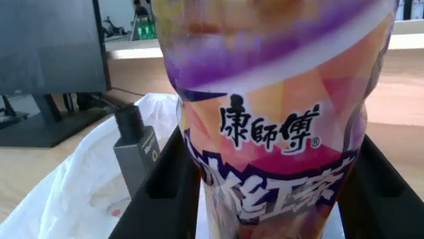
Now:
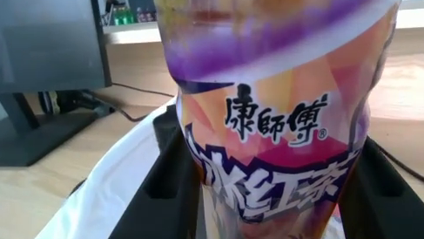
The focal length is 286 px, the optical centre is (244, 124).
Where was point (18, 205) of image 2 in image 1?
[42, 172]
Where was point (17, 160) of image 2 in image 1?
[44, 143]
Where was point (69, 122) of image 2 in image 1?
[83, 117]
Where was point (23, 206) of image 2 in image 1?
[45, 173]
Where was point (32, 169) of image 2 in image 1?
[54, 149]
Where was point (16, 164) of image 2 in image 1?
[43, 145]
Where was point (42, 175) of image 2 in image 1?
[60, 154]
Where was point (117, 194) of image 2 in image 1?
[90, 154]
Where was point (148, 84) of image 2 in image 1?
[141, 89]
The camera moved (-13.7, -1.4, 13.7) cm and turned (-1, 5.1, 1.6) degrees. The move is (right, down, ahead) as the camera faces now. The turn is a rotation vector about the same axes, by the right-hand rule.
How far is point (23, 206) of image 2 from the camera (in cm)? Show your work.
Same point in image 1: (45, 173)
Lens distortion: small
With the camera's turn undone = (45, 173) rotated by (1, -5.1, -1.6) degrees = (7, 177)
Shift in y = 177 - 206 = -29 px
Pixels from centre = 177 - 124 = 53 px
Depth = (focal length * move down - pixels from centre * move ahead) / shift = (286 * (-1.4) - 53 * 13.7) / (-29) = (-400.4 - 726.1) / (-29) = -1126.5 / (-29) = 38.8 cm
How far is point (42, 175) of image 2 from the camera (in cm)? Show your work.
Same point in image 1: (60, 154)
Lens distortion: small
With the camera's turn undone = (60, 154) rotated by (1, -5.1, -1.6) degrees = (23, 157)
Shift in x = 23 - 42 = -19 px
Pixels from centre = 23 - 244 = -221 px
Depth = (focal length * move right - pixels from centre * move ahead) / shift = (286 * (-13.7) - (-221) * 13.7) / (-19) = (-3918.2 - (-3027.7)) / (-19) = -890.5 / (-19) = 46.9 cm
